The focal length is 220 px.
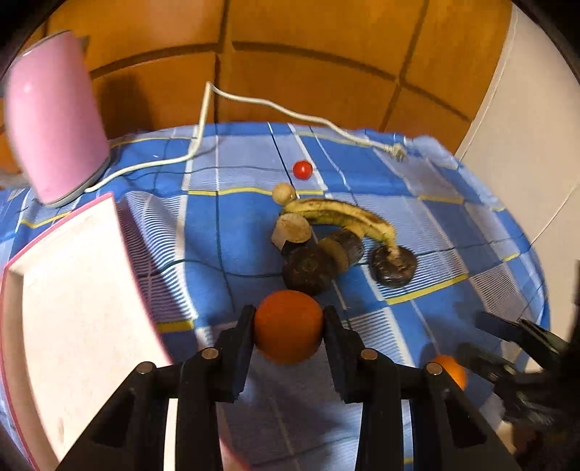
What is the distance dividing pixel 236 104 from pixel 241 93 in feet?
0.079

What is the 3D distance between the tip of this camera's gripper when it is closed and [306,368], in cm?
5.0

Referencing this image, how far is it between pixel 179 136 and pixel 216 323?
32.0cm

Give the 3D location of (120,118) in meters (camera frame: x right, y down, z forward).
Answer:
(-0.322, -0.258, 0.277)

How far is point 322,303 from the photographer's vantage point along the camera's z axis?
0.180 metres

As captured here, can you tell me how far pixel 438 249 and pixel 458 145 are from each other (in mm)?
617

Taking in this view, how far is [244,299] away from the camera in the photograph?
168 mm

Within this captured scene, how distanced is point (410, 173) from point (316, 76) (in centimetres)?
26.6

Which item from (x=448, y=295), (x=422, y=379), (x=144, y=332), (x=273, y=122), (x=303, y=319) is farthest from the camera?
(x=273, y=122)

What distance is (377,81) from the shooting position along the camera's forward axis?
1.162ft

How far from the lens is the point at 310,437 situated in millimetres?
110

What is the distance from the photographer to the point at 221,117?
1.206 feet

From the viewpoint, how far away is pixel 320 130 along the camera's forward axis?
14.96 inches

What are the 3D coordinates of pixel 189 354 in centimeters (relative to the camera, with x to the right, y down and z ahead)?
(-6.8, 7.1, 13.2)

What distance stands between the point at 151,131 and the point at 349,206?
0.396m

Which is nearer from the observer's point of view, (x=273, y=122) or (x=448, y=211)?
(x=448, y=211)

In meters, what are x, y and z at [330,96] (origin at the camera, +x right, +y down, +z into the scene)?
(0.088, -0.325, 0.375)

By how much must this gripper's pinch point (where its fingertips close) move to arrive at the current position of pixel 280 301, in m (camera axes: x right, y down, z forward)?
(-0.004, -0.009, -0.017)

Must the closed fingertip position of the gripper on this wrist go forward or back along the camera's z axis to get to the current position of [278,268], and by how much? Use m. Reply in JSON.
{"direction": "forward", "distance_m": 0.062}

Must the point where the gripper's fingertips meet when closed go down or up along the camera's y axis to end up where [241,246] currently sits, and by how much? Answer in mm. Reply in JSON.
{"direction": "up", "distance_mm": 40}

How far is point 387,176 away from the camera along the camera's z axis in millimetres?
334

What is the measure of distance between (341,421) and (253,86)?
48.8cm

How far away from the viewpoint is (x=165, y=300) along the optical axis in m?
0.151

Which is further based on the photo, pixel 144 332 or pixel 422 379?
pixel 144 332

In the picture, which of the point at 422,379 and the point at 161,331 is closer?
the point at 422,379

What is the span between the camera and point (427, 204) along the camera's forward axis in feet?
1.039

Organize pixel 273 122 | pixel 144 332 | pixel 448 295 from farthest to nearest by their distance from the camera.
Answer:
pixel 273 122
pixel 448 295
pixel 144 332
